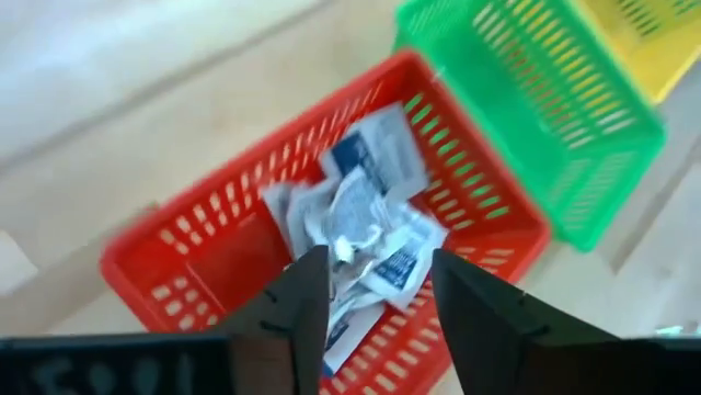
* **the small white packet at pixel (354, 325) sideways distance from gripper (m; count right as positive):** -0.01
* **the small white packet at pixel (354, 325) ahead of fingertips along the gripper's pointing direction (m):** 0.05
